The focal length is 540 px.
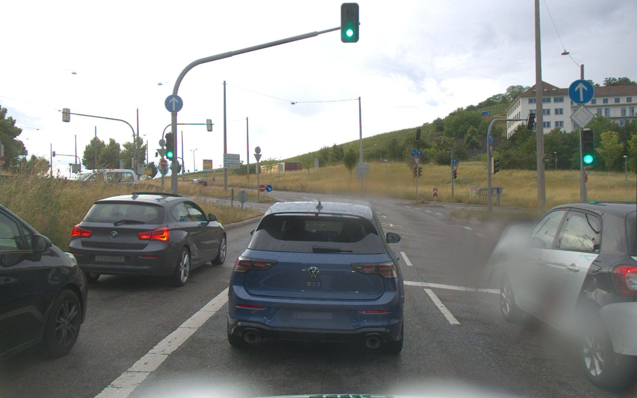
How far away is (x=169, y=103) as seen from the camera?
17829 mm

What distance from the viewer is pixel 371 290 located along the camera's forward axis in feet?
15.7

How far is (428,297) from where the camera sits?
332 inches

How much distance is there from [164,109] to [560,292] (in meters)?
15.0

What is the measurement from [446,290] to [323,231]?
4822 millimetres

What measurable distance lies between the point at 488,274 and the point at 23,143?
74.0 m

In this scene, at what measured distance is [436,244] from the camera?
17282mm

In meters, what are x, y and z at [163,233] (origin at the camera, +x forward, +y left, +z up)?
(8.34, 2.50, -0.56)

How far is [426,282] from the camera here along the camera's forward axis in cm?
1002

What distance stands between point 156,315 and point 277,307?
2.64m

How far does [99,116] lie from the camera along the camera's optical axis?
134 feet

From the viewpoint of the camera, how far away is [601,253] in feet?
15.9

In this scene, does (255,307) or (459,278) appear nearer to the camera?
(255,307)

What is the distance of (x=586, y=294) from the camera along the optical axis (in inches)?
195

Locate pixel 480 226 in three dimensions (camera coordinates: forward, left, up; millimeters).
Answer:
(25245, -7409, -1352)

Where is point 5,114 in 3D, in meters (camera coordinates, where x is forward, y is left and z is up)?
(70.10, 41.70, 10.14)

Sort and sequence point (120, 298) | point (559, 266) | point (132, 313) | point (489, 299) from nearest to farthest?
point (559, 266), point (132, 313), point (120, 298), point (489, 299)

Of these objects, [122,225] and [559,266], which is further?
[122,225]

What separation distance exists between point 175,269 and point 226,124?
169 feet

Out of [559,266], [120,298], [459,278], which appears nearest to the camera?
[559,266]

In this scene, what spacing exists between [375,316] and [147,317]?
3.29 meters

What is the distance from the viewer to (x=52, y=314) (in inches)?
187
